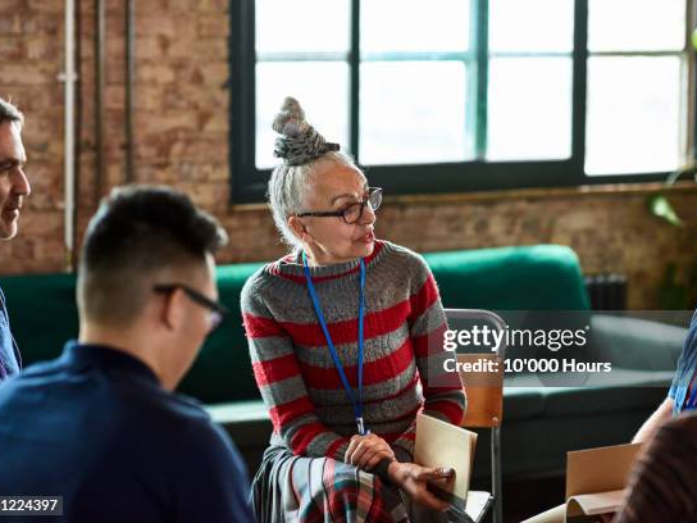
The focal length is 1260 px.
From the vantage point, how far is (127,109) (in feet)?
16.5

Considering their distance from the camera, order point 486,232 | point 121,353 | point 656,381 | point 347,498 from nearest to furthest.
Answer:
point 121,353, point 347,498, point 656,381, point 486,232

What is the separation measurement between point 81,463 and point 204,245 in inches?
14.3

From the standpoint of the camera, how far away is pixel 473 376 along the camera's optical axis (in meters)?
3.30

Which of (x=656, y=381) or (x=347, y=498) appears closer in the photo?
(x=347, y=498)

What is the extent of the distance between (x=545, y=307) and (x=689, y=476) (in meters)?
3.62

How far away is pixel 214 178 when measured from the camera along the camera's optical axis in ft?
17.4

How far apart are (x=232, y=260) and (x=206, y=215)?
3530mm

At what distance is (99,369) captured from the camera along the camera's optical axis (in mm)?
1738

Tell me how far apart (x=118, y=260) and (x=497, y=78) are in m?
4.30

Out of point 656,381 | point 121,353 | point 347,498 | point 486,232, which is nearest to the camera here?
point 121,353

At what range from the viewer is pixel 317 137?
303 cm

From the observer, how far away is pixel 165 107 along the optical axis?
16.9 feet

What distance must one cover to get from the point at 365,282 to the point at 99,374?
1329 mm

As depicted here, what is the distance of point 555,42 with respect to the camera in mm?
5935

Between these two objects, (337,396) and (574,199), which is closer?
(337,396)

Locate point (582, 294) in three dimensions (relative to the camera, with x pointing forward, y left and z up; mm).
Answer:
(5391, -1002, -140)

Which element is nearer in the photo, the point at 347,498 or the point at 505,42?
the point at 347,498

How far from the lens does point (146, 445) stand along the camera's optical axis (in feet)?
5.41

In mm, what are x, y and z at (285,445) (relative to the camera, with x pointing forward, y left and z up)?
(2974, 150, -434)

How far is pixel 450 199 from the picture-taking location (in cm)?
570

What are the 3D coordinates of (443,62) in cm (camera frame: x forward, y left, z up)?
(574, -44, 91)

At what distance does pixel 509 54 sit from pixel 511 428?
192cm
